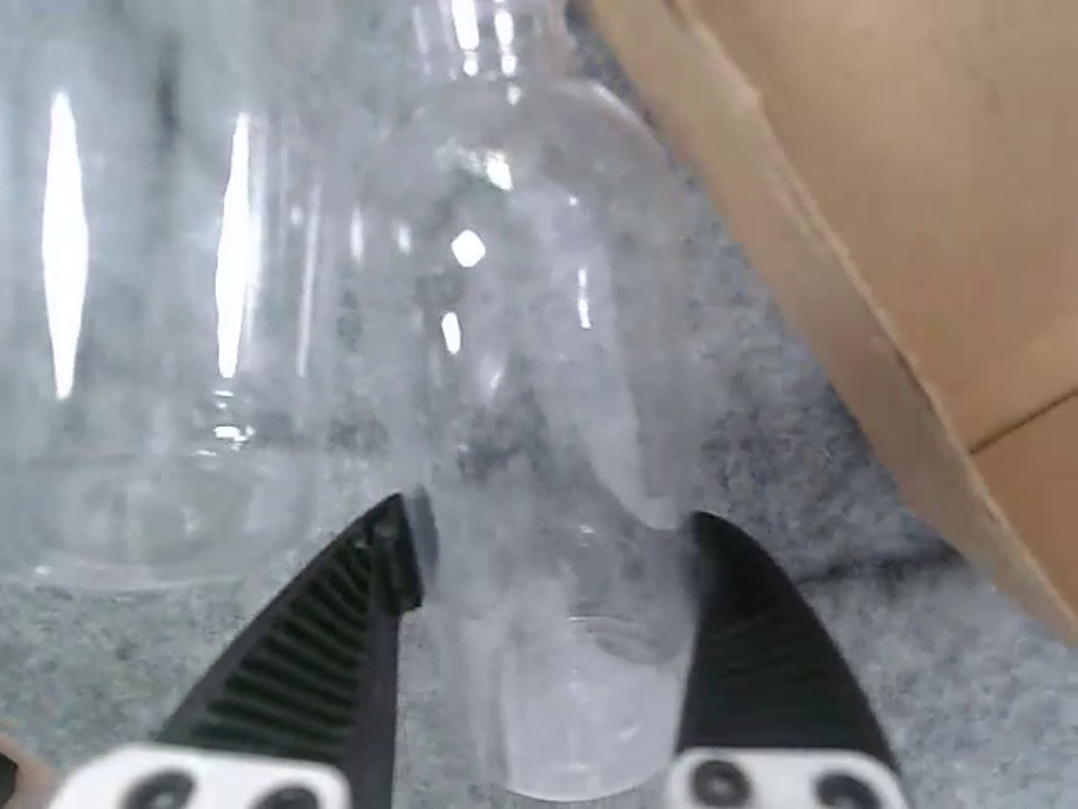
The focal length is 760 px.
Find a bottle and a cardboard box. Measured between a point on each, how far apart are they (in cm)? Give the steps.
Bottle: at (522, 265), depth ≈ 10.9 cm
Cardboard box: at (881, 144), depth ≈ 11.9 cm
Difference across the image ≈ 5.9 cm
Depth difference = 11.9 - 10.9 = 1.0 cm
Distance = sqrt(difference across the image^2 + depth difference^2) = sqrt(5.9^2 + 1.0^2) = 6.0 cm
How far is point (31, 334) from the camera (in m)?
0.119
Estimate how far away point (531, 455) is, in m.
0.120
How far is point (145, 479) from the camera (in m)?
0.129
